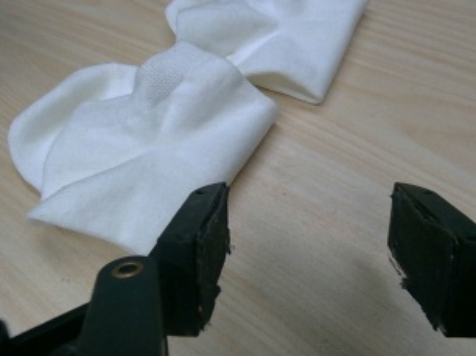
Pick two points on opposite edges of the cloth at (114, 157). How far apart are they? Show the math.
True span ≈ 8.9 cm
Endpoints: (41, 220), (226, 61)
Span in pixels = √((226 - 41)² + (220 - 61)²) = 244 px
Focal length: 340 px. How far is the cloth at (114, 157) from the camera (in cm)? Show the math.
Distance = focal length × true span / span in pixels = 340 × 8.9 / 244 = 12.4 cm
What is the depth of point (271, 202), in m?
0.133
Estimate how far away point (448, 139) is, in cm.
14.5
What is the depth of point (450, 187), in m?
0.133
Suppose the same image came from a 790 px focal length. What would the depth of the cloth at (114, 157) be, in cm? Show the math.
Distance = focal length × true span / span in pixels = 790 × 8.9 / 244 = 28.8 cm
